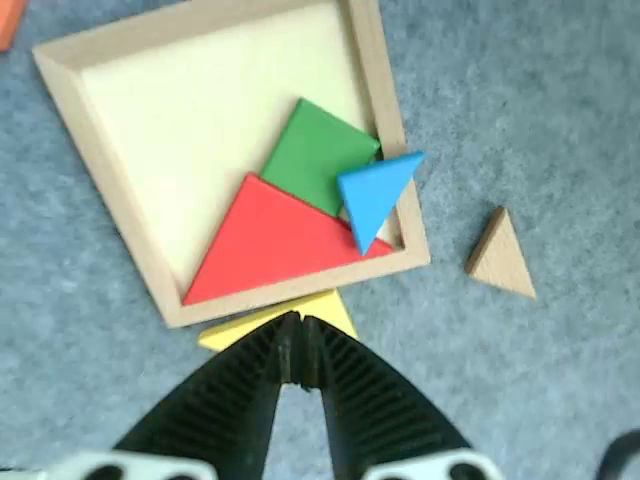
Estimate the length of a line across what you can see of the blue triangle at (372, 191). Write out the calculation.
Real span ≈ 2.4 cm
Endpoints: (342, 173), (394, 204)
Apparent span = sqrt((394 - 342)^2 + (204 - 173)^2) = 61 px
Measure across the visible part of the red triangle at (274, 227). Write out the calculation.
Real span ≈ 4.4 cm
Endpoints: (262, 180), (288, 278)
Apparent span = sqrt((288 - 262)^2 + (278 - 180)^2) = 101 px
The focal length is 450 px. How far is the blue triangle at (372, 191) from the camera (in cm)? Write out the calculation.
Distance = focal length * real span / apparent span = 450 * 2.4 / 61 = 17.7 cm
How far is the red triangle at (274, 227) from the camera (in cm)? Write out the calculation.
Distance = focal length * real span / apparent span = 450 * 4.4 / 101 = 19.6 cm
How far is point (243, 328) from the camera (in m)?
0.202
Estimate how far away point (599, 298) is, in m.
0.212
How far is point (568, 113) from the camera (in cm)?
18.1
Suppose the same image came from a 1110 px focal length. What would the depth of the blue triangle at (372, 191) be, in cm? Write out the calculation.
Distance = focal length * real span / apparent span = 1110 * 2.4 / 61 = 43.7 cm
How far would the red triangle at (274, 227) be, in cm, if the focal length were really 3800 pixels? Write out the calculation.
Distance = focal length * real span / apparent span = 3800 * 4.4 / 101 = 165.5 cm
